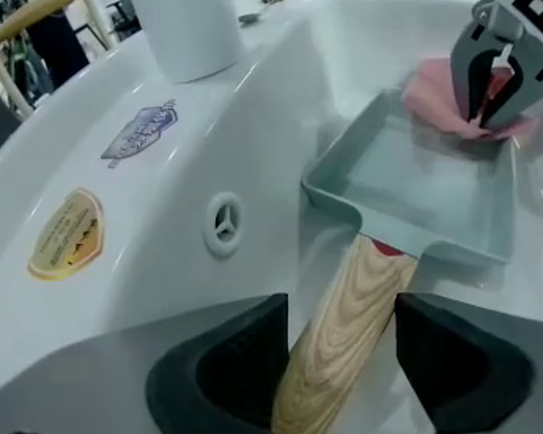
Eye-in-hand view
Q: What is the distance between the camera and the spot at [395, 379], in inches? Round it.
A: roughly 5 in
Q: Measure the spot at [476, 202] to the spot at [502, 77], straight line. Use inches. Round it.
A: roughly 5 in
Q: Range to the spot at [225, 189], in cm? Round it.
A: roughly 11 cm
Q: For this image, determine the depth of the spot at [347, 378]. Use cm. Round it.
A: roughly 8 cm
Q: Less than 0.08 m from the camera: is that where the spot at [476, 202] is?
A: nope
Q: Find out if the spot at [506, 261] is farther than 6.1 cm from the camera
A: yep
